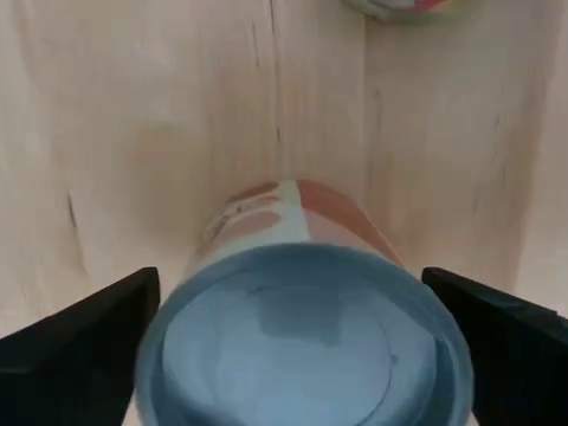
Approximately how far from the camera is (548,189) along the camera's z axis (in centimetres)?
11.7

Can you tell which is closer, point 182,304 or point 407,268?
point 182,304

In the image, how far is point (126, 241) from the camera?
0.117 meters

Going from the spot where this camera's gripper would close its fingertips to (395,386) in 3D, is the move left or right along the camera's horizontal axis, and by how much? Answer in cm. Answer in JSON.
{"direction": "right", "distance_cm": 1.7}

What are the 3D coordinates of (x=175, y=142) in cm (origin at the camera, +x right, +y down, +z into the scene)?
(-3.2, -2.0, 11.0)

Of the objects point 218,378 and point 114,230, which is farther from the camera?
point 114,230

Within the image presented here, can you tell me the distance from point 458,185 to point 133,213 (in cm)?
9.8

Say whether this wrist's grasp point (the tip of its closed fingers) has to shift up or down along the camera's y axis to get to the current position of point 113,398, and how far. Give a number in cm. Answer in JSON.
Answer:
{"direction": "down", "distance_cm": 2.0}

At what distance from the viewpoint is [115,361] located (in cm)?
7.9

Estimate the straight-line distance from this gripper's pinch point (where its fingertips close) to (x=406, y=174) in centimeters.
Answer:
4.4

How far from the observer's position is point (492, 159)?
0.114 meters

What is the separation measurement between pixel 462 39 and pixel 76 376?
12.0cm

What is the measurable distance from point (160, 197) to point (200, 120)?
1.02 inches

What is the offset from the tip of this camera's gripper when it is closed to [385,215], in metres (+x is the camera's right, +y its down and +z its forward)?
(0.027, -0.018, 0.008)

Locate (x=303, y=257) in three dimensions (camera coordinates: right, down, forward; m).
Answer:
(0.003, 0.007, 0.064)

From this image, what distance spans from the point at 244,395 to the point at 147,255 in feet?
0.199

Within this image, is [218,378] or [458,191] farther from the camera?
[458,191]

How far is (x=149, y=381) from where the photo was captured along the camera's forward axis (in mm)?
67

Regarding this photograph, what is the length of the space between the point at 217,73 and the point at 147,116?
0.023 metres

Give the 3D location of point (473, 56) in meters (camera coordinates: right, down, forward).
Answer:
(0.051, -0.042, 0.106)

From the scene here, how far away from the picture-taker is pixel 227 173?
0.113 metres

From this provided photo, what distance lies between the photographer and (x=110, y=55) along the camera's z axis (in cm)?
10.2

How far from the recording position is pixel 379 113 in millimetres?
109

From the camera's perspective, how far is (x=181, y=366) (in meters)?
0.072

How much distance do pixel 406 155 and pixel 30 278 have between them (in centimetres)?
12.4
